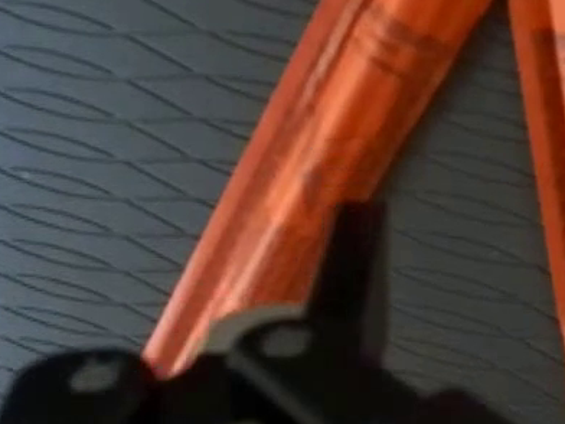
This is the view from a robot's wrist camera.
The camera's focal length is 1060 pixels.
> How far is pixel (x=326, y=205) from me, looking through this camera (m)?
~0.215 m
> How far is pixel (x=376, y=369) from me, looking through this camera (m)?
~0.113 m
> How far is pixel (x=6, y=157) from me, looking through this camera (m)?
~0.247 m
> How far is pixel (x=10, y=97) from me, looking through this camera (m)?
~0.238 m
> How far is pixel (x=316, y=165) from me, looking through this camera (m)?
~0.210 m
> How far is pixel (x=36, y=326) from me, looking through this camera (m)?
~0.272 m
